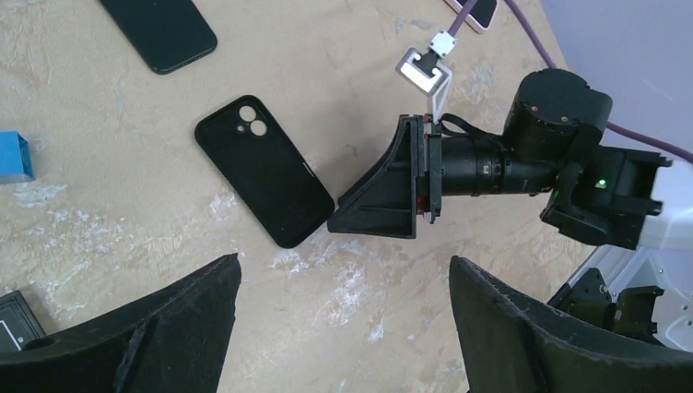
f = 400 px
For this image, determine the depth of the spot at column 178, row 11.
38.5cm
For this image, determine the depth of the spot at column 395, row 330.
45.3cm
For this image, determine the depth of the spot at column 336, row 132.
45.2cm
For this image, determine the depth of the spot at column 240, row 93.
40.8cm
